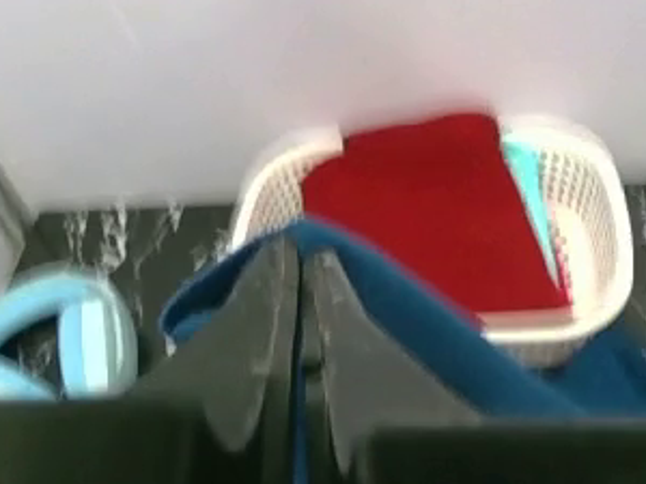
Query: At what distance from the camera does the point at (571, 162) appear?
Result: Approx. 81.9 centimeters.
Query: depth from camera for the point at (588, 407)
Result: Approx. 72.4 centimeters.
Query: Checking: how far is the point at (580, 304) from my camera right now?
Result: Approx. 77.4 centimeters.
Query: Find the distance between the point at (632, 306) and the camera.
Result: Approx. 79.0 centimeters.
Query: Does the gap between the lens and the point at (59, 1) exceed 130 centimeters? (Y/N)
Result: N.
